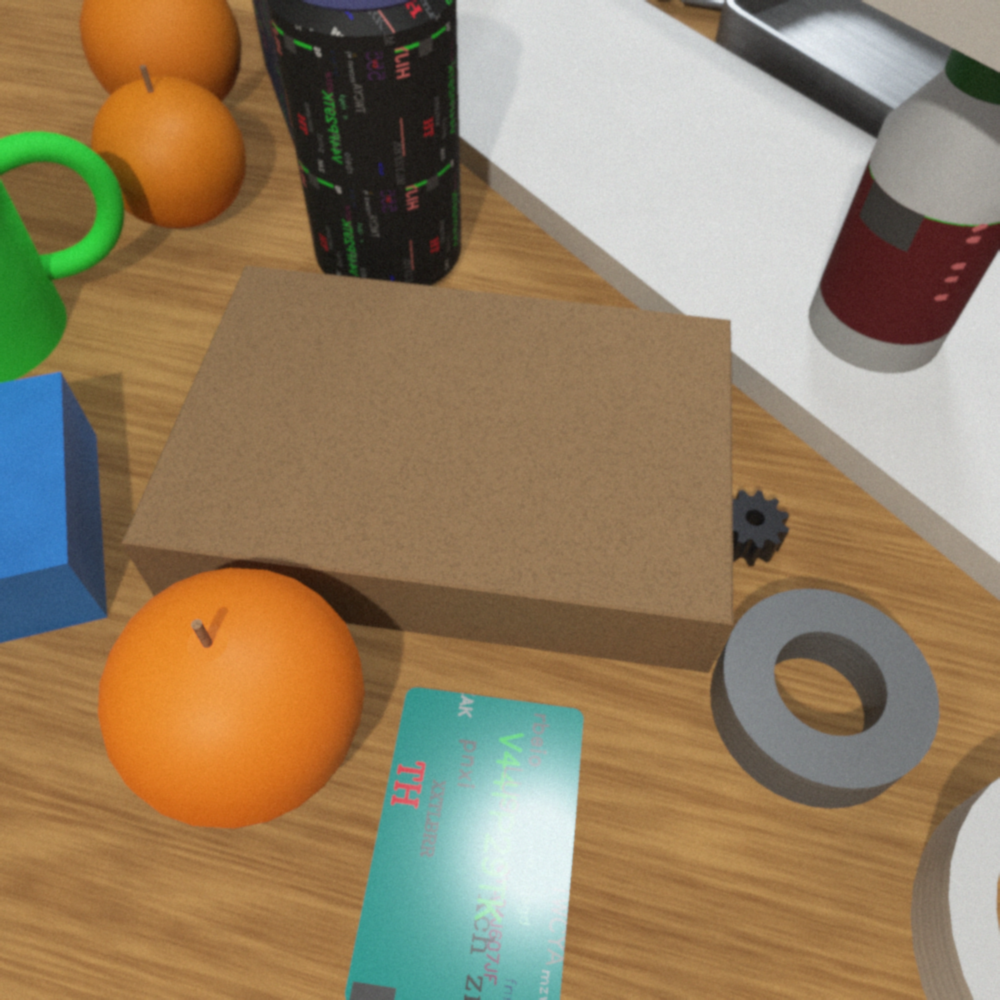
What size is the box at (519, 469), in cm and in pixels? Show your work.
Real size ≈ 17.6 cm
Edge pixels: (176, 422), (731, 498)
Size in pixels = √((731 - 176)² + (498 - 422)²) = 560 px
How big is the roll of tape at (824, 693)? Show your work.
Real size ≈ 6.3 cm
Edge pixels: (740, 764), (902, 629)
Size in pixels = √((902 - 740)² + (764 - 629)²) = 211 px
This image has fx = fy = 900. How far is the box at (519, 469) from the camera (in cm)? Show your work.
Distance = focal length × real size / size in pixels = 900 × 17.6 / 560 = 28.3 cm
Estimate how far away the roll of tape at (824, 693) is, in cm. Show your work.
Distance = focal length × real size / size in pixels = 900 × 6.3 / 211 = 26.9 cm
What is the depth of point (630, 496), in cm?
27.5
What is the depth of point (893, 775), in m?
0.244
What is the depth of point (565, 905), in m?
0.241
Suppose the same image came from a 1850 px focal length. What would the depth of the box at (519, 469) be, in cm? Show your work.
Distance = focal length × real size / size in pixels = 1850 × 17.6 / 560 = 58.1 cm
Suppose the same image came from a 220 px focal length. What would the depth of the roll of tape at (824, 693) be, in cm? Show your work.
Distance = focal length × real size / size in pixels = 220 × 6.3 / 211 = 6.6 cm
